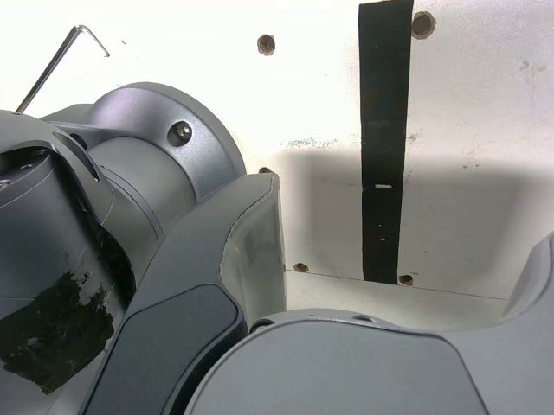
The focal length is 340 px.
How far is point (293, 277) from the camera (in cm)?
22.9
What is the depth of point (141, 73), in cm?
17.7
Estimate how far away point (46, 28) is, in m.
0.180
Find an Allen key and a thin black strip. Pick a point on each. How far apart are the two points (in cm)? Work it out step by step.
Allen key: pixel (56, 60), depth ≈ 19.0 cm
Thin black strip: pixel (382, 138), depth ≈ 15.7 cm
Gap across the image ≈ 18.1 cm
Depth gap = 19.0 - 15.7 = 3.3 cm
Distance = √(gap across the image² + depth gap²) = √(18.1² + 3.3²) = 18.4 cm
